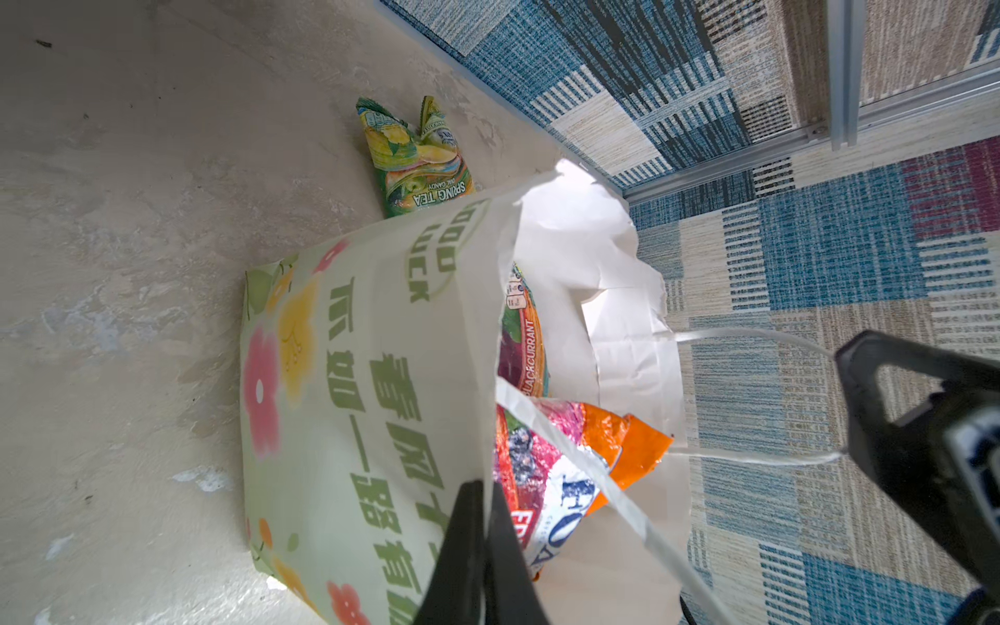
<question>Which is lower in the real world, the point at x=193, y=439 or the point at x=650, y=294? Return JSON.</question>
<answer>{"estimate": "point at x=193, y=439"}</answer>
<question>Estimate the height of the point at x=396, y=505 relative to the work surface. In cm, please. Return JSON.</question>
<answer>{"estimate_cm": 23}</answer>
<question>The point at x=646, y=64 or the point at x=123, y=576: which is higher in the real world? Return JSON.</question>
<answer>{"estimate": "point at x=646, y=64"}</answer>
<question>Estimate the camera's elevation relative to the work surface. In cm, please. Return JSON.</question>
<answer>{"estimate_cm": 33}</answer>
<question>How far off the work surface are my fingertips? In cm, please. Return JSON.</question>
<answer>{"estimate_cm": 26}</answer>
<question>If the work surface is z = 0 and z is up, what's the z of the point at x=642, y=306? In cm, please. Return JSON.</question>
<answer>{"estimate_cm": 22}</answer>
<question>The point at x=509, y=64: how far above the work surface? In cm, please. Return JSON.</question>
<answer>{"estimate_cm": 3}</answer>
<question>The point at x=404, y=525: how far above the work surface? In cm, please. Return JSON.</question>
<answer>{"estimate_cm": 23}</answer>
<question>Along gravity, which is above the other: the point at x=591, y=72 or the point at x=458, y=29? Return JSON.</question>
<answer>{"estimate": "point at x=591, y=72"}</answer>
